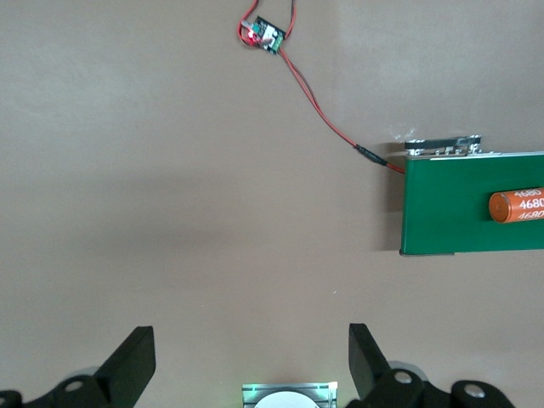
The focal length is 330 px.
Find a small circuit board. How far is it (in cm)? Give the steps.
Pixel: (267, 36)
Endpoints: (251, 26), (280, 44)
Apparent size = √((280 - 251)² + (44 - 26)²) = 34 px
Actual size ≈ 5.0 cm
Depth = focal length × actual size / apparent size = 330 × 5.0 / 34 = 48.5 cm
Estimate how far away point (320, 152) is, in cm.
54.1
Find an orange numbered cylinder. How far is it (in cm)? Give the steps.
Pixel: (516, 206)
Endpoints: (515, 190), (518, 221)
Apparent size = √((518 - 515)² + (221 - 190)²) = 31 px
Actual size ≈ 4.4 cm
Depth = focal length × actual size / apparent size = 330 × 4.4 / 31 = 46.8 cm
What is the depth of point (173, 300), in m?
0.622
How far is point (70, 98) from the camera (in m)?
0.523
